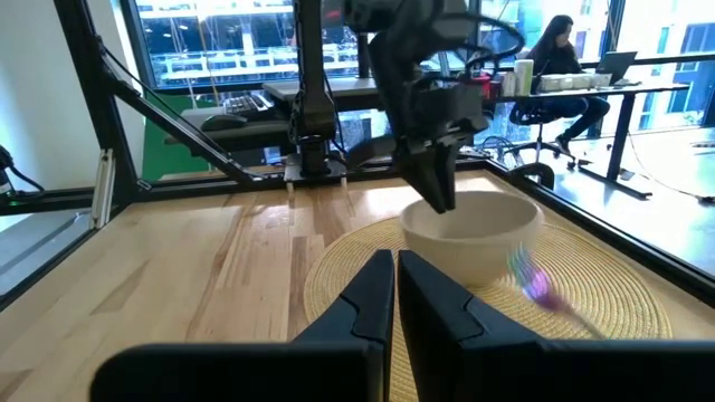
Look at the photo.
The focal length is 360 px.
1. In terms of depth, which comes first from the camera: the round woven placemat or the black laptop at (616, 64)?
The round woven placemat.
